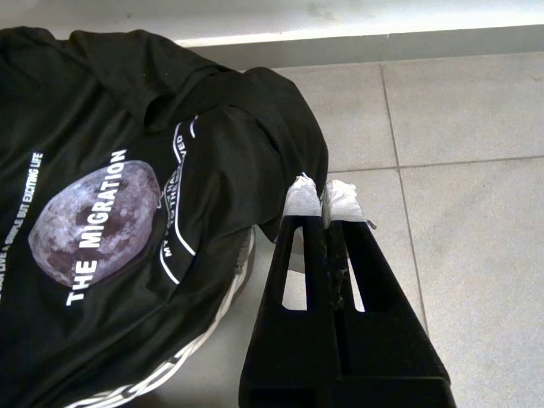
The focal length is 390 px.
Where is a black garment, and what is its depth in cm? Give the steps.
Location: (49, 118)
Endpoints: (116, 33), (116, 386)
Apparent size = 386 − 33 = 353 px
Actual size ≈ 31.2 cm
Distance from the camera = focal length × actual size ÷ apparent size = 390 × 31.2 ÷ 353 = 34.5 cm
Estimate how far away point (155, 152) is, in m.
0.351
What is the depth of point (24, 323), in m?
0.313
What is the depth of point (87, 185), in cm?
36.9
